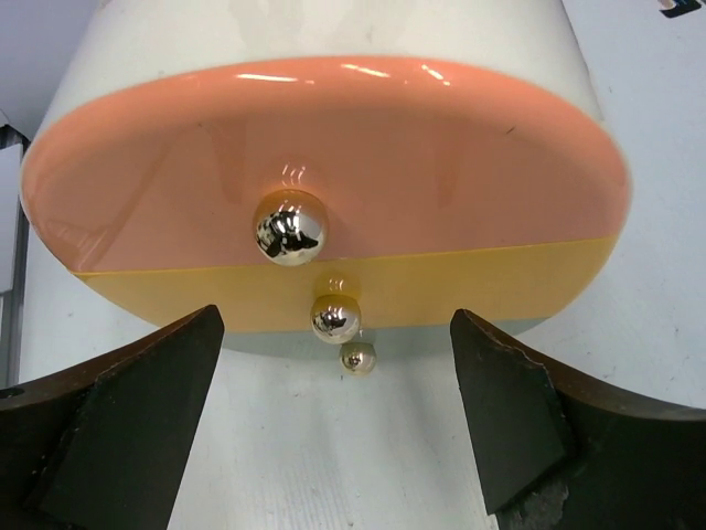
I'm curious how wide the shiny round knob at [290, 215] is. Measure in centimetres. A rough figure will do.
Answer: It's about 2cm across.
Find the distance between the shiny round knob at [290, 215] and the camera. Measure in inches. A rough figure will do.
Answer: 5in, roughly.
